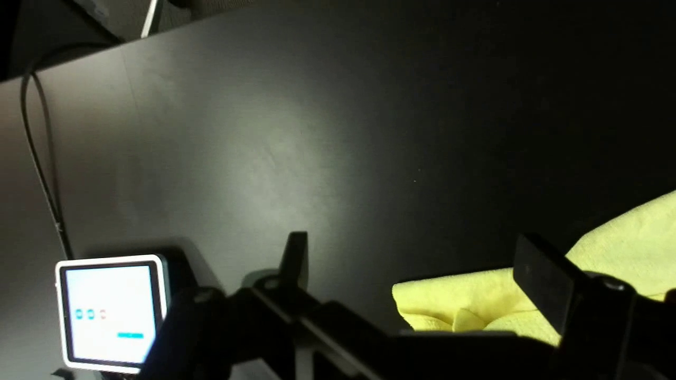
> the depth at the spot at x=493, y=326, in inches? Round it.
18 in
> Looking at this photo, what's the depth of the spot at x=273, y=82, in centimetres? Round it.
50 cm
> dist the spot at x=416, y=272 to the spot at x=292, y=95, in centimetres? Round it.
28 cm
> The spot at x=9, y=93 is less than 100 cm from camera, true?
Yes
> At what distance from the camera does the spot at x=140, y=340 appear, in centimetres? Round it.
65 cm
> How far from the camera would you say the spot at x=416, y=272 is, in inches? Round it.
20 in
